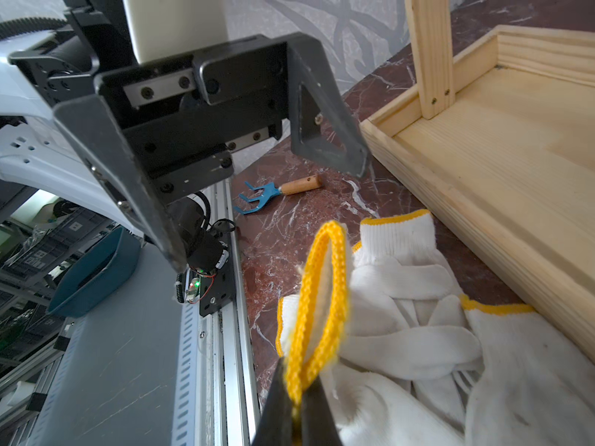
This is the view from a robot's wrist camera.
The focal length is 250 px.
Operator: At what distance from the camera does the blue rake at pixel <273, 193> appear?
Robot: roughly 50.0 centimetres
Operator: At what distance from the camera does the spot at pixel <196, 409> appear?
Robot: roughly 32.1 centimetres
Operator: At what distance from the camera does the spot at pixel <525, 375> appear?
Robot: roughly 18.1 centimetres
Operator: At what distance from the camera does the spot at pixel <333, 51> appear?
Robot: roughly 61.1 centimetres
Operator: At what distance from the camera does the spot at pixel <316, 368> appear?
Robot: roughly 7.4 centimetres
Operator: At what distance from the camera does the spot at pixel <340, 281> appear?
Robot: roughly 8.2 centimetres
